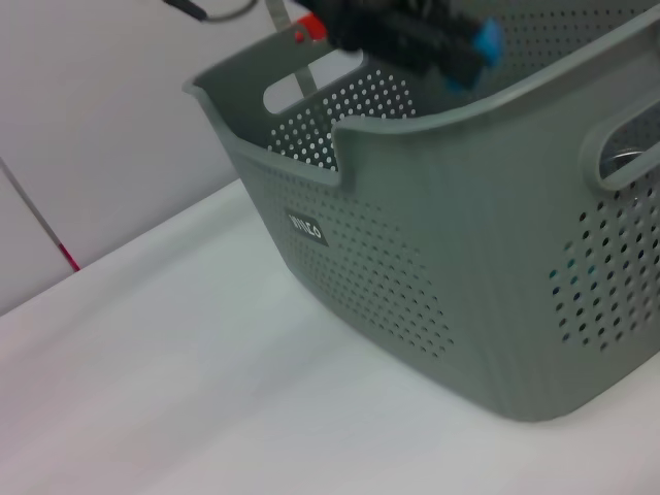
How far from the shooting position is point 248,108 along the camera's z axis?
0.548 m

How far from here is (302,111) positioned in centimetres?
57.7

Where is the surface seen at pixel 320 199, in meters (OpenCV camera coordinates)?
(-0.009, -0.030, 0.363)

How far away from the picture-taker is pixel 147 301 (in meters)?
0.657

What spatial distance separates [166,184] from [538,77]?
67.9 cm

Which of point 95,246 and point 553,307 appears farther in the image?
point 95,246

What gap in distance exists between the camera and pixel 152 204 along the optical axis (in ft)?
2.767

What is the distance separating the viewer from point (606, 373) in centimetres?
34.0

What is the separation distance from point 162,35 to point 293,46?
30.1 cm

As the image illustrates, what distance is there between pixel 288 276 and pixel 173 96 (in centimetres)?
35.7

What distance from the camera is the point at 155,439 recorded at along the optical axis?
0.465 metres

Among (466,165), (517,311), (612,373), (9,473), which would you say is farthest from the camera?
(9,473)

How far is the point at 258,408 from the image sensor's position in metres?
0.450

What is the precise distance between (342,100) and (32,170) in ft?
1.342

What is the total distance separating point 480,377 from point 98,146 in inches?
24.22

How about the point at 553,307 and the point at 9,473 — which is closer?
the point at 553,307

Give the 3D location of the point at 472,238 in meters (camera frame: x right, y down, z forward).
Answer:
(0.060, -0.005, 0.274)

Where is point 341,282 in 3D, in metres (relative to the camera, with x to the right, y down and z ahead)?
(0.004, 0.021, 0.425)

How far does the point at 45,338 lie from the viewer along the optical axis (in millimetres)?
674

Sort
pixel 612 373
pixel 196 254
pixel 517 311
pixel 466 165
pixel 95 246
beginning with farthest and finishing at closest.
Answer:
pixel 95 246
pixel 196 254
pixel 612 373
pixel 517 311
pixel 466 165

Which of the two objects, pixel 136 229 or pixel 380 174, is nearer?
pixel 380 174

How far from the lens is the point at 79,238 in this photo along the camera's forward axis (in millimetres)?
811

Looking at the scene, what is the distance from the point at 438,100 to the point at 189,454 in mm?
397
